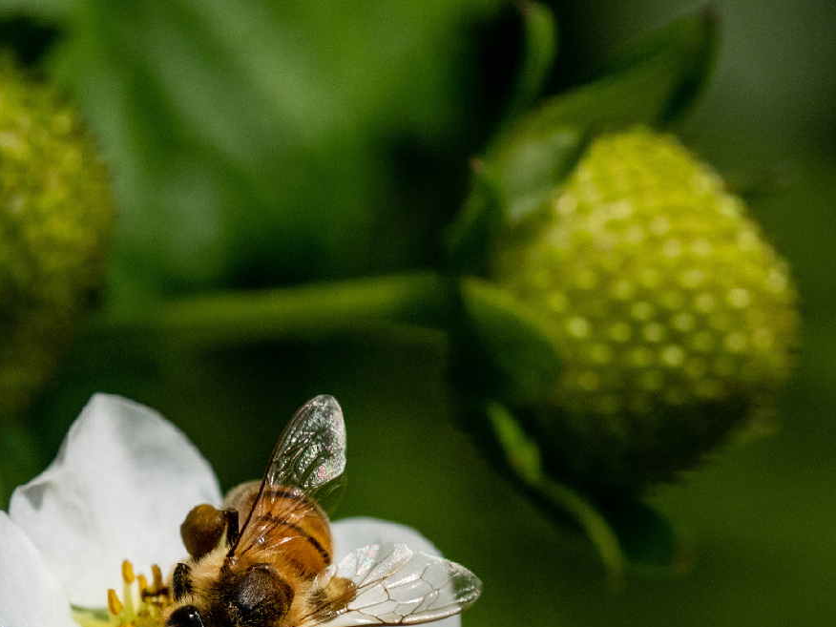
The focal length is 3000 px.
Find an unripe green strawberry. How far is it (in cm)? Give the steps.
Location: (649, 310)
Edges: (635, 130), (660, 480)
Span in pixels = √((660 − 635)² + (480 − 130)²) = 351 px
Actual span ≈ 1.6 cm
Depth = focal length × actual span / span in pixels = 3000 × 1.6 / 351 = 13.7 cm
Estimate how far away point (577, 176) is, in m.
0.138
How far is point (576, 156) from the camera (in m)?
0.133
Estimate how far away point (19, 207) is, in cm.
13.2
